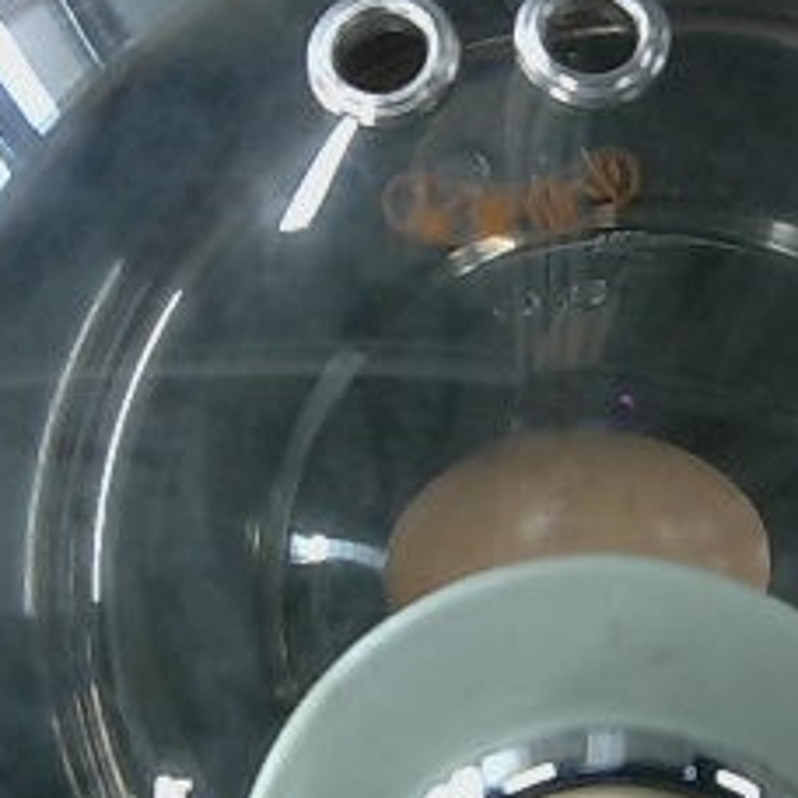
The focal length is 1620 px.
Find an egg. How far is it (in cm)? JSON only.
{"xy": [540, 491], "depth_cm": 23.8}
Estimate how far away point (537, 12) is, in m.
0.199
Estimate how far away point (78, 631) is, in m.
0.231
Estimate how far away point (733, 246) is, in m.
0.225
